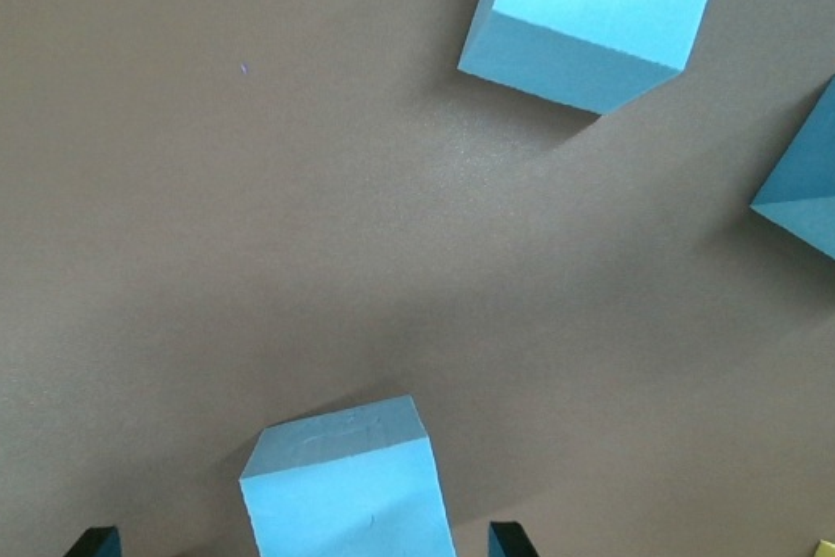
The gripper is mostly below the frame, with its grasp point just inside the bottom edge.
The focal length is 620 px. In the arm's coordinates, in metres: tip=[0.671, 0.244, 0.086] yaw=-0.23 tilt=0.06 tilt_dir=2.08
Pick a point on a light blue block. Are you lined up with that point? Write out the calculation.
Light blue block: at (810, 193)
Going straight down, the gripper lands at: (314, 491)
Gap right in the image: about 0.171 m
Gap up in the image: about 0.093 m
Image right, in the arm's axes = (cos(yaw), sin(yaw)) = (cos(-0.23), sin(-0.23)) = (0.974, -0.228)
Image up, in the arm's axes = (-sin(yaw), cos(yaw)) = (0.228, 0.974)
Move = gap right * image right + gap up * image up = 0.171 * (0.974, -0.228) + 0.093 * (0.228, 0.974) = (0.188, 0.052) m
New position = tip + move = (0.671, 0.244) + (0.188, 0.052) = (0.859, 0.296) m
Distance to move = sqrt(0.188^2 + 0.052^2) = 0.195 m
Lined up (within 0.02 m)? 0.195 >= 0.02, so no
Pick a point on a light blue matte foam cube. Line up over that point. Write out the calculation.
Light blue matte foam cube: at (340, 486)
Going straight down, the gripper lands at: (314, 491)
Gap right in the image: about 0.008 m
Gap up in the image: about 0.001 m
Image right, in the arm's axes = (cos(yaw), sin(yaw)) = (cos(-0.23), sin(-0.23)) = (0.974, -0.228)
Image up, in the arm's axes = (-sin(yaw), cos(yaw)) = (0.228, 0.974)
Move = gap right * image right + gap up * image up = 0.008 * (0.974, -0.228) + 0.001 * (0.228, 0.974) = (0.008, -0.001) m
New position = tip + move = (0.671, 0.244) + (0.008, -0.001) = (0.679, 0.243) m
Distance to move = sqrt(0.008^2 + (-0.001)^2) = 0.008 m
Lined up to begin with (within 0.02 m)? 0.008 < 0.02, so yes
